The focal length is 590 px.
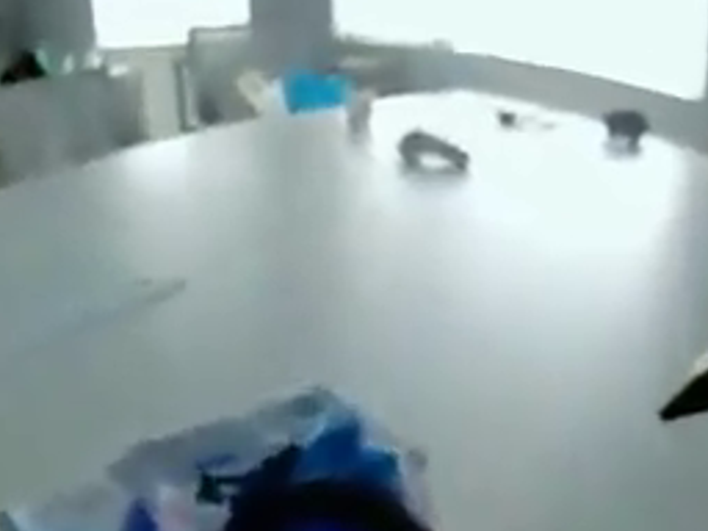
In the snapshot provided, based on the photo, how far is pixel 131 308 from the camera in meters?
0.51

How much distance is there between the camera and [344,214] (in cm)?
75.4

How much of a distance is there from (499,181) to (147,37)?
3495mm

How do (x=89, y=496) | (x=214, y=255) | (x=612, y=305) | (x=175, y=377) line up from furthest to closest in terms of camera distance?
(x=214, y=255), (x=612, y=305), (x=175, y=377), (x=89, y=496)

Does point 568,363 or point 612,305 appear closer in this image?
point 568,363

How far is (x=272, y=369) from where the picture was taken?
430mm

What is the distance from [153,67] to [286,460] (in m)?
4.00

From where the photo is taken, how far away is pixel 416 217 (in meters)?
0.76

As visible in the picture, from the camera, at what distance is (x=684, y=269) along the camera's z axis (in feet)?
2.21

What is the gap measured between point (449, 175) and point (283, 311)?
523mm

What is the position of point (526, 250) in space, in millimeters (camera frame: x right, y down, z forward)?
(204, -23, 674)

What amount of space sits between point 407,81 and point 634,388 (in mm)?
2432

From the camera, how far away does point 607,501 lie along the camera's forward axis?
320 millimetres

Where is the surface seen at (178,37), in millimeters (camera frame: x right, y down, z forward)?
(-1065, -1532, 3530)

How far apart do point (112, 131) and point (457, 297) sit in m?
1.38

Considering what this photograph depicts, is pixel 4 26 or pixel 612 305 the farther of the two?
pixel 4 26

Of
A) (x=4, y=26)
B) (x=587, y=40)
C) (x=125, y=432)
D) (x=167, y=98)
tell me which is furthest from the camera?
(x=4, y=26)

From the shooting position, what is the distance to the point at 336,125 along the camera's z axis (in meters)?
1.29

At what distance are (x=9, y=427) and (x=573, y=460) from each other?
38.8cm

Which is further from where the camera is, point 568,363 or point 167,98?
point 167,98

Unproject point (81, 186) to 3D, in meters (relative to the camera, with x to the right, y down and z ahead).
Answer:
(-0.438, -0.144, 0.889)

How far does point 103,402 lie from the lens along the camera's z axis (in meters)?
0.38

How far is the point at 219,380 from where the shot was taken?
41.4 cm
